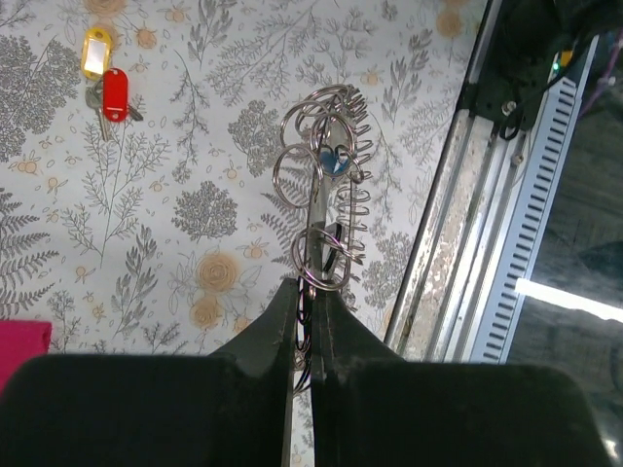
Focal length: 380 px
Suppose I mirror this picture across its vertical axis. Would the pink-red cloth at (24, 340) then appear on the left or right?
A) right
B) left
Answer:
A
Suppose the image is cut down the middle and the two halves trade places. Would the red tag at (115, 80) then sit in the left-hand half?
A) yes
B) no
Answer:
B
